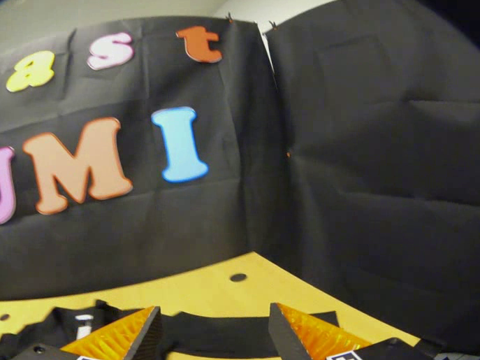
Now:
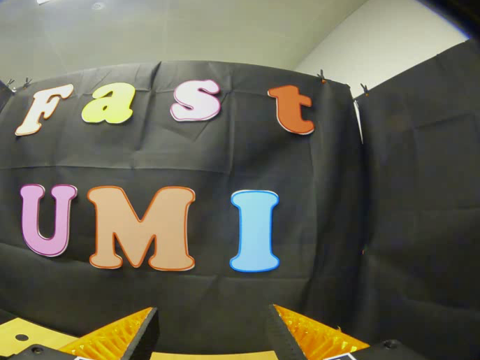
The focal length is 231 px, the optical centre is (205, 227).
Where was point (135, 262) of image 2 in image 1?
[79, 197]
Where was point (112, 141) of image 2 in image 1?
[38, 99]
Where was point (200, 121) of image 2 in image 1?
[116, 66]
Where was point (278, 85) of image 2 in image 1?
[186, 28]
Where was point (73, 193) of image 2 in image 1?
[10, 153]
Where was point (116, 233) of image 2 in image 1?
[55, 174]
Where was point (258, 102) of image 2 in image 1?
[167, 42]
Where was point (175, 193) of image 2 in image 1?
[100, 124]
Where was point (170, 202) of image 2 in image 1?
[98, 133]
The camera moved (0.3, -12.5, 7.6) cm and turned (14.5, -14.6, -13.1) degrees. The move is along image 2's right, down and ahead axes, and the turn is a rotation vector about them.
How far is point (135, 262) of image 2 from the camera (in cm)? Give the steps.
In image 1: (79, 197)
Lens distortion: too large to triangulate
Estimated depth ≈ 68.5 cm
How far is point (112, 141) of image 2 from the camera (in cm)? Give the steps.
In image 1: (38, 99)
Lens distortion: too large to triangulate
Estimated depth ≈ 72.8 cm
